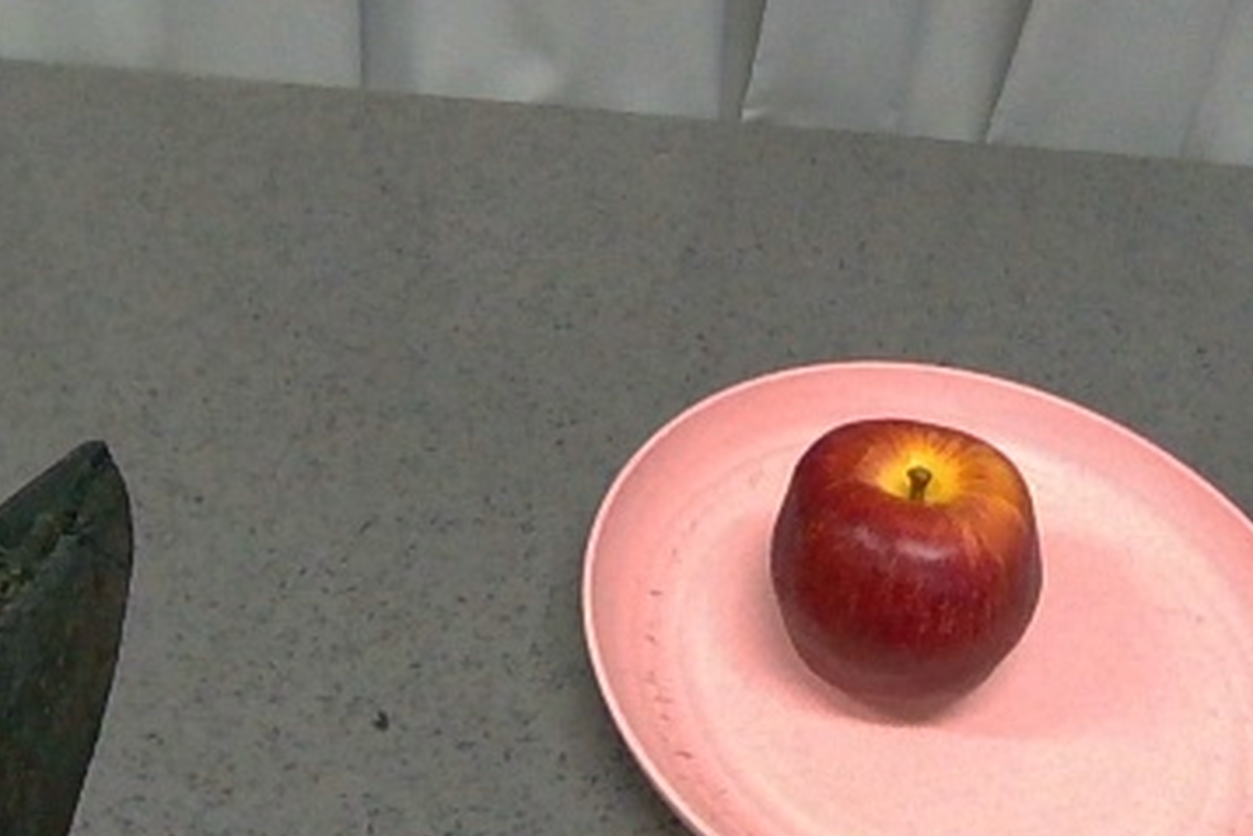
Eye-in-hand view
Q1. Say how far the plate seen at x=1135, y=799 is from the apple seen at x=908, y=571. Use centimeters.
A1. 10.1 cm

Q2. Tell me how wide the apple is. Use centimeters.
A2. 7.5 cm

